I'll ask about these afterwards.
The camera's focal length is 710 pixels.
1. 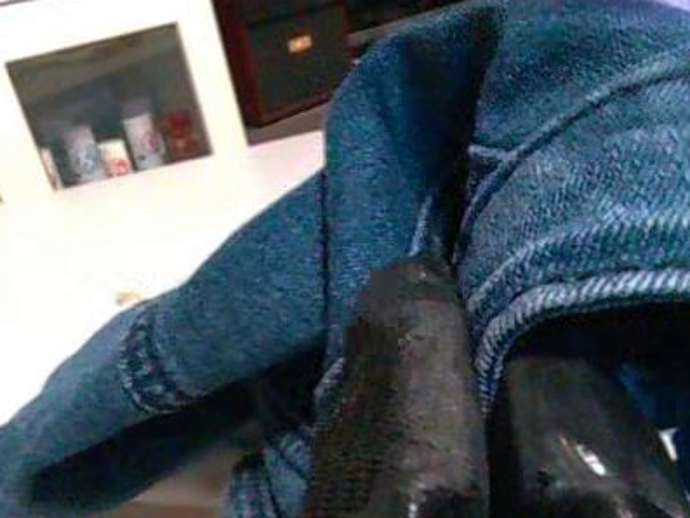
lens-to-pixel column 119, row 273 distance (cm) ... 48
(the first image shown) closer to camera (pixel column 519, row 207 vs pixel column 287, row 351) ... pixel column 519, row 207
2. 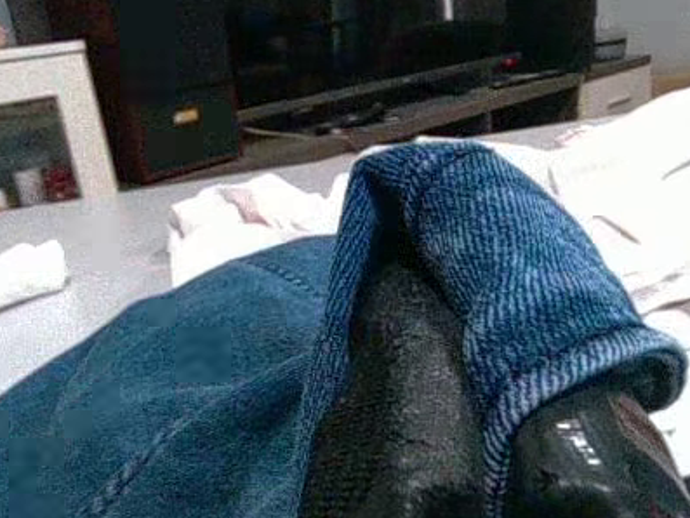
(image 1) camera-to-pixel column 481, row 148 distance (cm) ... 10
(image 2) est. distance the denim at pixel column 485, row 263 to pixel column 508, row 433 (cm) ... 2
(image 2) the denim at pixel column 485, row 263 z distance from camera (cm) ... 7
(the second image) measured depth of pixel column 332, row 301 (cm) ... 9
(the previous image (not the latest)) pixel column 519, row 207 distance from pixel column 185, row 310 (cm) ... 8
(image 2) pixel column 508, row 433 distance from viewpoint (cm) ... 6
